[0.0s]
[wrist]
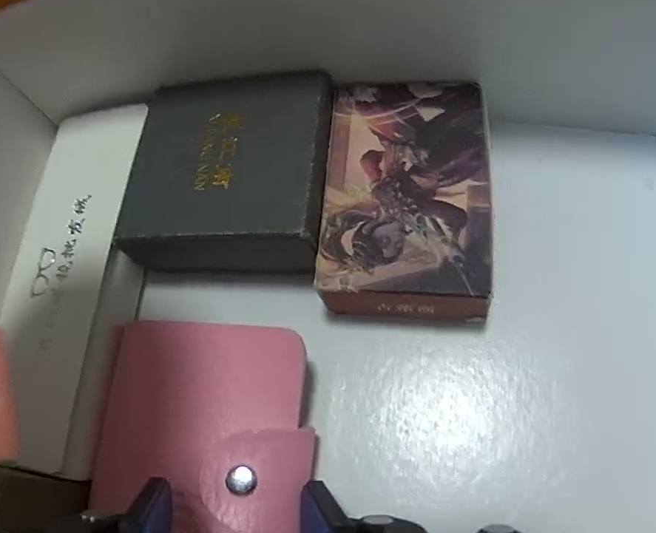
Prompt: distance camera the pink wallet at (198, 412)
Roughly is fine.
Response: Estimated at 16 centimeters.

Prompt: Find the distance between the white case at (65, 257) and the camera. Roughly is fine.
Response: I'd say 20 centimeters.

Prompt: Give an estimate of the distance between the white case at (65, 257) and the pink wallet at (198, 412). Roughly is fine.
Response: ~9 centimeters

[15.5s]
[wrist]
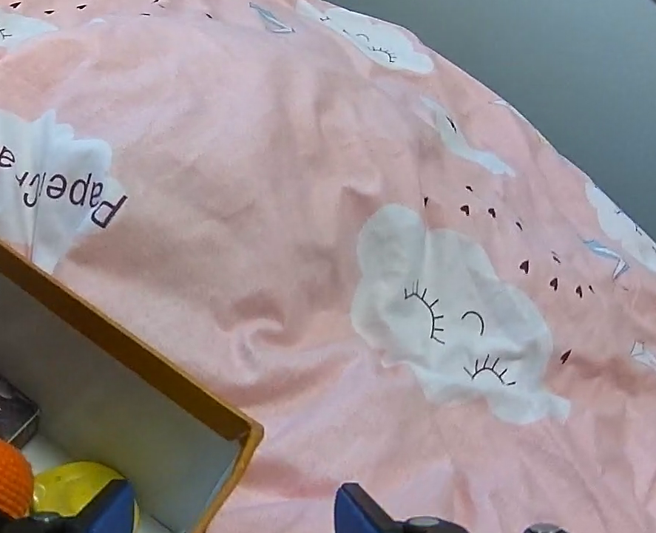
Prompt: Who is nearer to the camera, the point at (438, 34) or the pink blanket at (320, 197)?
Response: Going with the pink blanket at (320, 197).

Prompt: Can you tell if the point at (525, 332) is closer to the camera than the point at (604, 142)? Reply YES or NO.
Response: YES

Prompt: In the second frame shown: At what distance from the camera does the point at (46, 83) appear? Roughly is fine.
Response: Around 37 centimeters.

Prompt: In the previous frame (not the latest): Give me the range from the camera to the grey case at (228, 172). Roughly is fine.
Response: About 19 centimeters.

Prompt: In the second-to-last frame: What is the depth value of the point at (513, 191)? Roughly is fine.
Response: Around 20 centimeters.

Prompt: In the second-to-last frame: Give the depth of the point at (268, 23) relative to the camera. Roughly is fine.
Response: Somewhere near 18 centimeters.

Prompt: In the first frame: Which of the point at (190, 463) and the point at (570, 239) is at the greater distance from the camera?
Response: Farther: the point at (570, 239)

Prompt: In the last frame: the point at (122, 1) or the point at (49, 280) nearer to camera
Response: I'd say the point at (49, 280).

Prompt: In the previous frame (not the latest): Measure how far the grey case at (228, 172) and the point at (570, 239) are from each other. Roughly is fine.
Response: Close to 12 centimeters.

